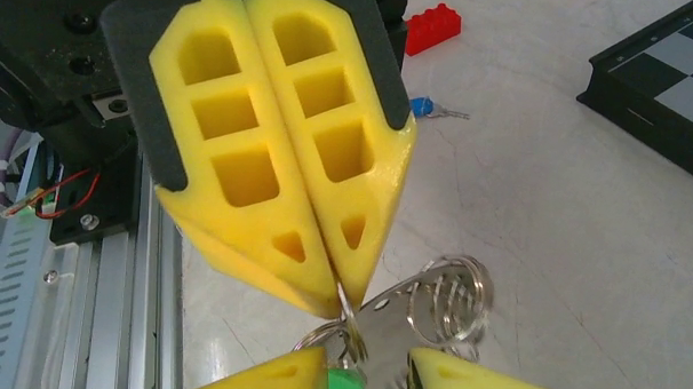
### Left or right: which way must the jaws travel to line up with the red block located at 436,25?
Right.

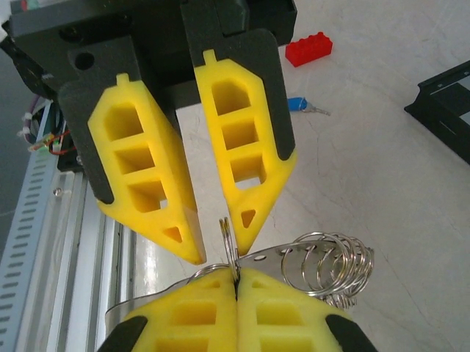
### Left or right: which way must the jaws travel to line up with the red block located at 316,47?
Right.

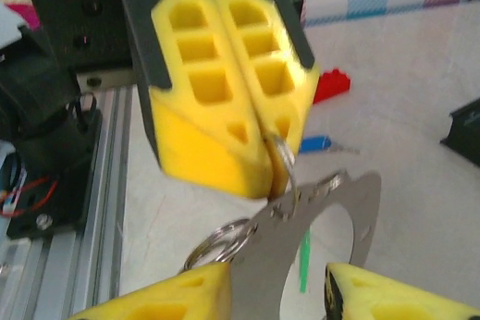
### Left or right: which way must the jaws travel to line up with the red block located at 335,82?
Right.

